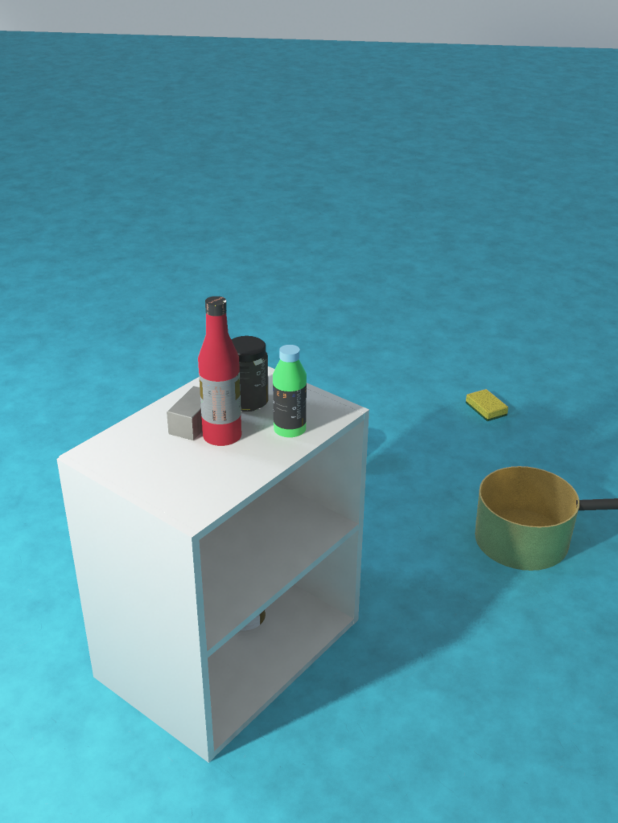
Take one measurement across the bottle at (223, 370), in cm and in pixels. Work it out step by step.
Physical size: about 6.0 cm
Edges: (198, 372), (239, 369)
Apparent size = sqrt((239 - 198)^2 + (372 - 369)^2) = 41 px
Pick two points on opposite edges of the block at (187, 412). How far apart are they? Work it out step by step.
Physical size: about 5.2 cm
Edges: (166, 414), (200, 412)
Apparent size = sqrt((200 - 166)^2 + (414 - 412)^2) = 34 px
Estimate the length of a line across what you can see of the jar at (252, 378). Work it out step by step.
Physical size: about 11.8 cm
Edges: (247, 336), (257, 409)
Apparent size = sqrt((257 - 247)^2 + (409 - 336)^2) = 74 px
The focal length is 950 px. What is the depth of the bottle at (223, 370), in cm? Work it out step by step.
Depth = focal length * physical size / apparent size = 950 * 6.0 / 41 = 139.0 cm
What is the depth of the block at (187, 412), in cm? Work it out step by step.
Depth = focal length * physical size / apparent size = 950 * 5.2 / 34 = 145.3 cm
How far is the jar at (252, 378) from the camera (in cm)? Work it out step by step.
Depth = focal length * physical size / apparent size = 950 * 11.8 / 74 = 151.5 cm
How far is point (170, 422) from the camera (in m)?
1.459
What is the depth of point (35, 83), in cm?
501.6
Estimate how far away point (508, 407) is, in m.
2.376
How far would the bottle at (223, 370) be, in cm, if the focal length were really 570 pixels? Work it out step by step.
Depth = focal length * physical size / apparent size = 570 * 6.0 / 41 = 83.4 cm
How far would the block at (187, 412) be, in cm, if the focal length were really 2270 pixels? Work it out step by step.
Depth = focal length * physical size / apparent size = 2270 * 5.2 / 34 = 347.2 cm
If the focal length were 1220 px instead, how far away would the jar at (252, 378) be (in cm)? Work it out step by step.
Depth = focal length * physical size / apparent size = 1220 * 11.8 / 74 = 194.5 cm
